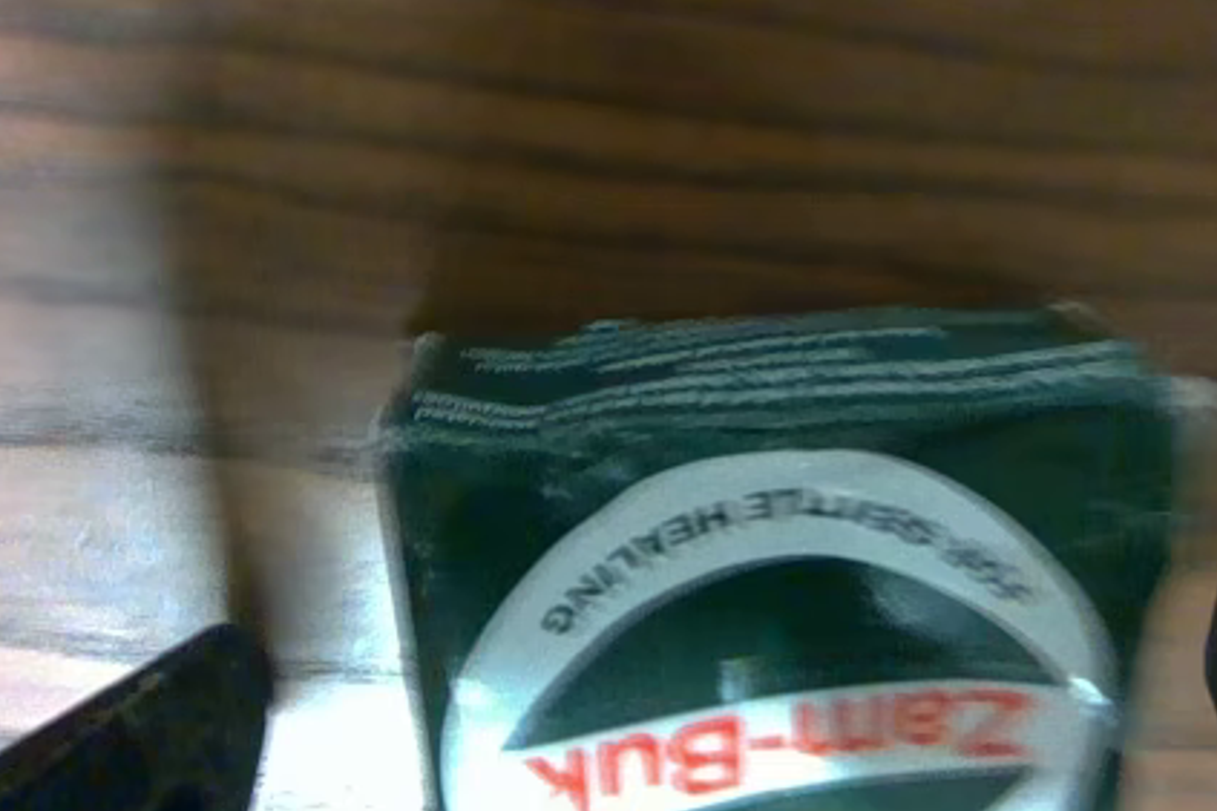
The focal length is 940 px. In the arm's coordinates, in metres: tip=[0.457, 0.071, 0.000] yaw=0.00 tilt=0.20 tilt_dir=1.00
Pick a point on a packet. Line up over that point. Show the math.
Packet: pixel (784, 533)
Going straight down, the gripper lands at: (700, 680)
Offset right in the image ≈ 0.005 m
Offset up in the image ≈ 0.024 m
Image right, in the arm's axes = (cos(yaw), sin(yaw)) = (cos(0.00), sin(0.00)) = (1.000, 0.000)
Image up, in the arm's axes = (-sin(yaw), cos(yaw)) = (0.000, 1.000)
Move = offset right × image right + offset up × image up = 0.005 × (1.000, 0.000) + 0.024 × (0.000, 1.000) = (0.005, 0.024) m
Goal = tip + move = (0.457, 0.071) + (0.005, 0.024) = (0.462, 0.095) m
Distance to move = √(0.005² + 0.024²) = 0.025 m
Lined up before moving (within 0.02 m)? 0.025 ≥ 0.02, so no
